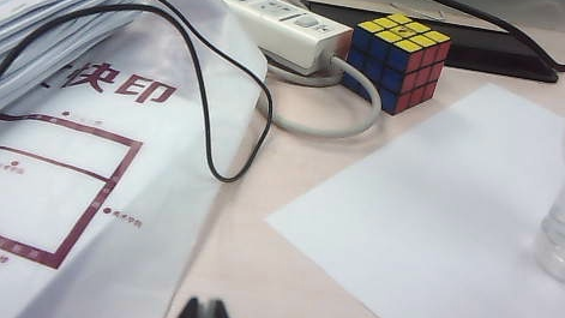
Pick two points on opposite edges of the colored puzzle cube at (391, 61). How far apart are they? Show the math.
True span ≈ 7.7 cm
Endpoints: (350, 47), (437, 78)
Span in the image = √((437 - 350)² + (78 - 47)²) = 92 px
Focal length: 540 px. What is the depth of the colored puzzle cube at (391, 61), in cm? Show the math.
Depth = focal length × true span / span in the image = 540 × 7.7 / 92 = 45.2 cm
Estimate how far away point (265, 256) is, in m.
0.300
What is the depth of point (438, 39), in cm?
44.1
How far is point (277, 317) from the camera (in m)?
0.268
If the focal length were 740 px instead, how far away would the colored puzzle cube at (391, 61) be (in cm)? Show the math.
Depth = focal length × true span / span in the image = 740 × 7.7 / 92 = 61.9 cm
